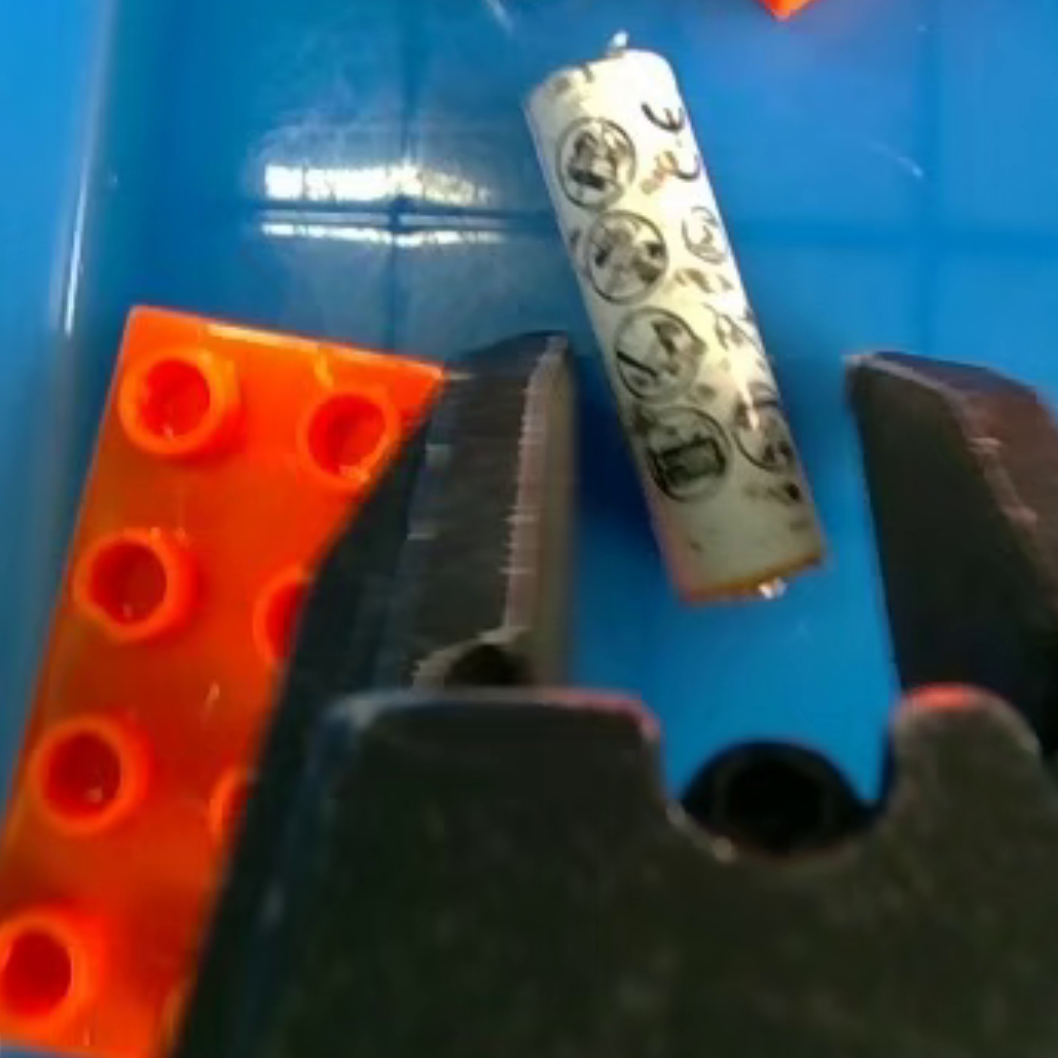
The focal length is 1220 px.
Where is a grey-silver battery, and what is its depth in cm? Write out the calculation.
Pixel: (670, 374)
Opposite edges: (588, 63), (761, 595)
Span in the image = sqrt((761 - 588)^2 + (595 - 63)^2) = 559 px
Actual span: about 4.9 cm
Distance from the camera = focal length * actual span / span in the image = 1220 * 4.9 / 559 = 10.7 cm
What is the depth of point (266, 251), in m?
0.120
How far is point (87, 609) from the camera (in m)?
0.092
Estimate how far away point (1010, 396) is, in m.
0.093
